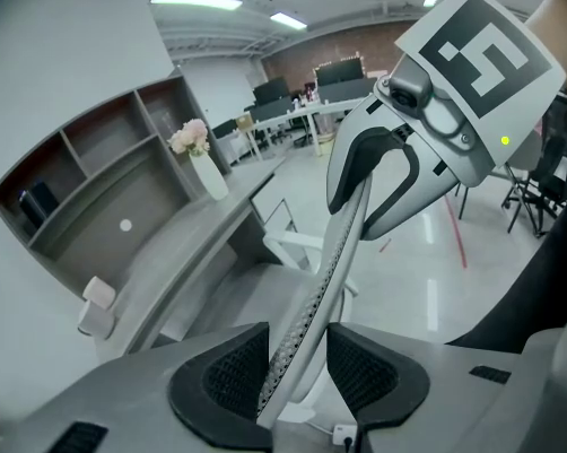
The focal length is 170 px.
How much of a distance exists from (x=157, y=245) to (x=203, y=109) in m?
3.929

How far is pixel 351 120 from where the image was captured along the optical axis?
0.130m

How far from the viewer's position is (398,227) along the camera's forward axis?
1.094 meters

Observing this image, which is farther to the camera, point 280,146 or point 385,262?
point 280,146

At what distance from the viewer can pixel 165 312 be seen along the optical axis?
0.377 metres

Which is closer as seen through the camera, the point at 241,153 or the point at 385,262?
the point at 385,262

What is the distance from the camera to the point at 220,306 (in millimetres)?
777

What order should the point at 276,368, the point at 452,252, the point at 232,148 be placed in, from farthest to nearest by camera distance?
the point at 232,148 → the point at 452,252 → the point at 276,368

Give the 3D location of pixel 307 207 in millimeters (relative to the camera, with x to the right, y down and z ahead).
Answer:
(244, -196, 1706)

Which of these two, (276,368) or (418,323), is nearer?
(276,368)

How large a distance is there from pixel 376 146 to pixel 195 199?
806mm

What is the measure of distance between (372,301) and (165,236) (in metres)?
1.027

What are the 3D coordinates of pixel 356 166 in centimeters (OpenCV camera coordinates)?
(6.9, -5.8, 15.1)

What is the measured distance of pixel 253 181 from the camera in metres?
0.674

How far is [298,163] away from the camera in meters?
2.692

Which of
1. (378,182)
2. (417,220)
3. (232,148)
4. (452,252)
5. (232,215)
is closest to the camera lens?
(232,215)

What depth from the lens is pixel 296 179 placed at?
2.269 m

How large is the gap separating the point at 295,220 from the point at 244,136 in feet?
11.259

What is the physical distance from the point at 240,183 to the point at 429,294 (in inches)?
43.50

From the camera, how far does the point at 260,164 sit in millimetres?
818

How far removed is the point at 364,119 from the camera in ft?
0.400

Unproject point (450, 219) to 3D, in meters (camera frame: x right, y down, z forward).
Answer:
(1.227, -0.077, 0.946)

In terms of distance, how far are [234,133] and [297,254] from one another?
2926 millimetres
